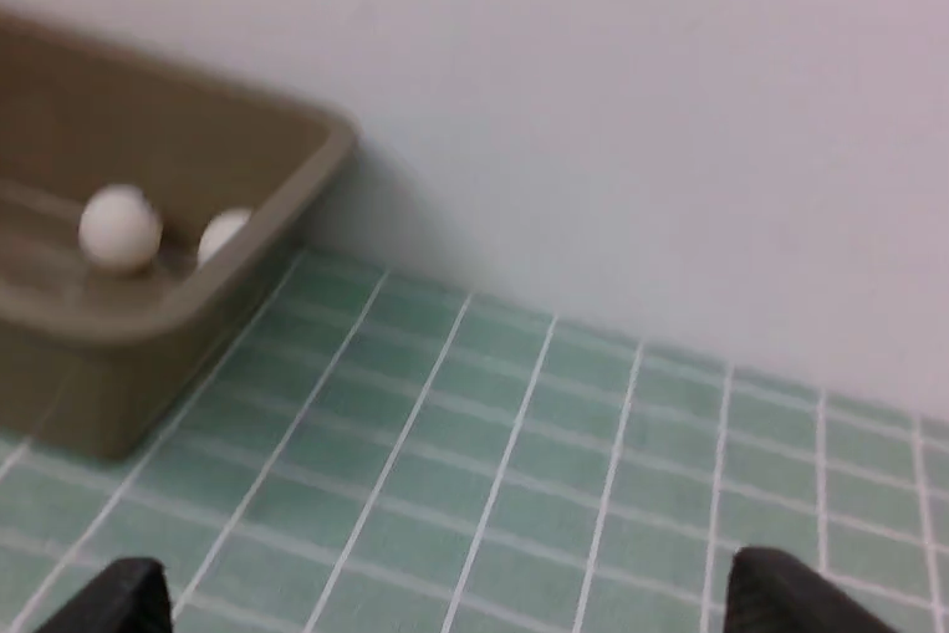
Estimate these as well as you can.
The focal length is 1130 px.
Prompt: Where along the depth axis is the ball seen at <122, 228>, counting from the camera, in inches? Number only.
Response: 20.0

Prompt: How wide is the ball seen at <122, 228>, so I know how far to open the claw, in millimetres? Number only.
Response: 36

